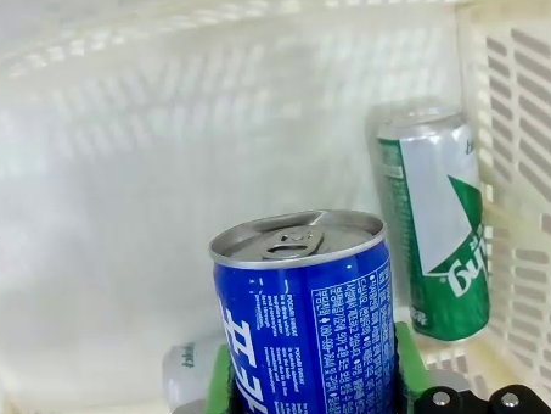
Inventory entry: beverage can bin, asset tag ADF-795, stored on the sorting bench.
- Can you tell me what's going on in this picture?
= A gripper with green fingers is at a blue drink can over a cream plastic basket, with a green and white can and part of another pale can also in view.
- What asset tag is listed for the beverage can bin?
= The asset tag listed is ADF-795.
- Work out how far the blue can near (305, 356) is from the camera's viewpoint. (Unit: millimeters) Leave out the unit.
= 101
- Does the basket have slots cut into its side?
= Yes, it does.
- Range to the green can near (433, 227) (millimeters)? Leave out the unit.
= 225
